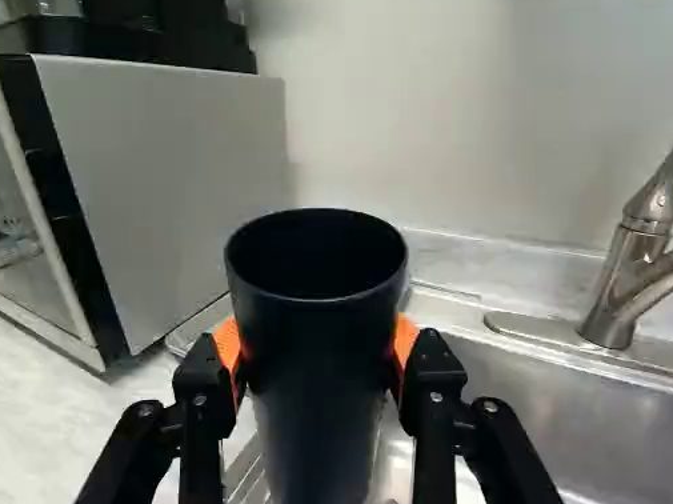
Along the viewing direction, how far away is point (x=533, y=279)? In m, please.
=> 0.498 meters
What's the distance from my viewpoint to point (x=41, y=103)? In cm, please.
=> 22.8 centimeters
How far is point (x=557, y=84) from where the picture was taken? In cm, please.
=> 42.8 centimeters
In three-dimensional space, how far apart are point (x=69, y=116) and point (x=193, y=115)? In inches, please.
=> 5.2 inches
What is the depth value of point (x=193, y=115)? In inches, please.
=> 14.0 inches
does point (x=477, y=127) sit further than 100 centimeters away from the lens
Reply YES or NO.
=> NO
